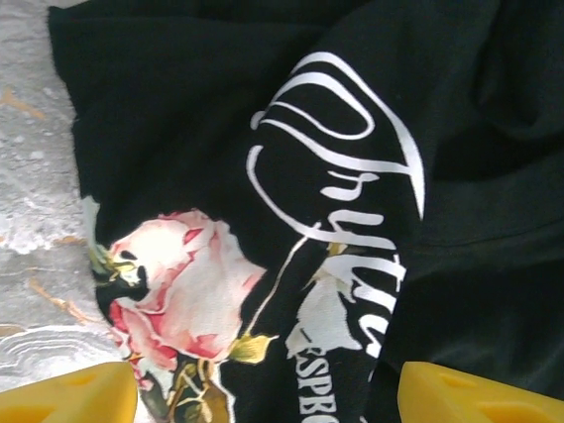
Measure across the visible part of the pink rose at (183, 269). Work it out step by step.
Physical size ≈ 5.4 cm
Edge pixels: (146, 357), (206, 216)
Size in pixels = √((206 - 146)² + (357 - 216)²) = 153 px
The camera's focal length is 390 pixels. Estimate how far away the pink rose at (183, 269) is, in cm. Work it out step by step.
Distance from the camera = focal length × physical size / size in pixels = 390 × 5.4 / 153 = 13.8 cm
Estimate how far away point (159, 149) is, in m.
0.14
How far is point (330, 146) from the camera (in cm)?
13.9
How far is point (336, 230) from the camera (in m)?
0.14
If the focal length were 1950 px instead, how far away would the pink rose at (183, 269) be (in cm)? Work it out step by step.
Distance from the camera = focal length × physical size / size in pixels = 1950 × 5.4 / 153 = 68.8 cm
